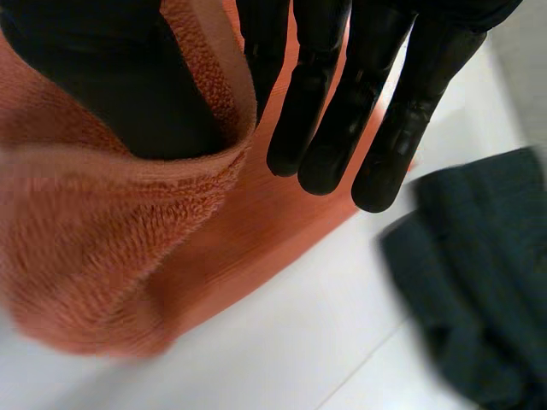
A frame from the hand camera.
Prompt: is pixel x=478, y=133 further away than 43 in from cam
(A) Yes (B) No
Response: (B)

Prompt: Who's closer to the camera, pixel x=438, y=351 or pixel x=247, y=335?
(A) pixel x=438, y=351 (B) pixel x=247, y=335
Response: (B)

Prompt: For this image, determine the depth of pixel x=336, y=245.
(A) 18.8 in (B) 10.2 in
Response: (B)

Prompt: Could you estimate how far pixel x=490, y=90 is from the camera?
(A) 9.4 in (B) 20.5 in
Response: (B)

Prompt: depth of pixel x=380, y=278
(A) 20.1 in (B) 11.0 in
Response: (B)

